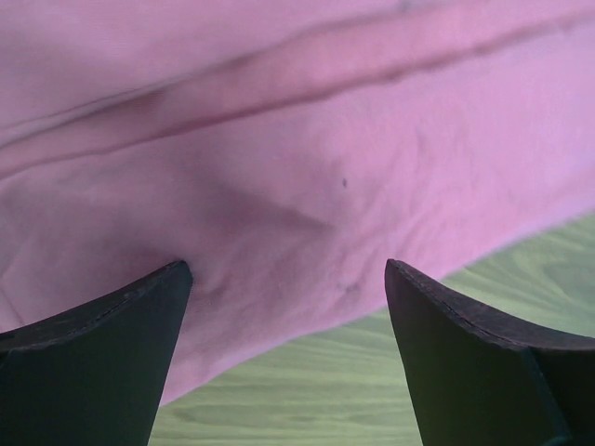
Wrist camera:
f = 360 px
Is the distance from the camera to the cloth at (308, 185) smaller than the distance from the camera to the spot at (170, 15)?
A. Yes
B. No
B. No
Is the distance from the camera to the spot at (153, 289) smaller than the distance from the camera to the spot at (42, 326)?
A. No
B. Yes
A. No
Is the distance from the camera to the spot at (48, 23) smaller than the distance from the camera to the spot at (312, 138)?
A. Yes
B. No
A. Yes
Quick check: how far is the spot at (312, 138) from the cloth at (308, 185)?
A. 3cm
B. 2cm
B. 2cm
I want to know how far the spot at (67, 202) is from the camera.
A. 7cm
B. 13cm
B. 13cm
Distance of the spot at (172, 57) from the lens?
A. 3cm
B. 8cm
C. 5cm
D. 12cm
D. 12cm
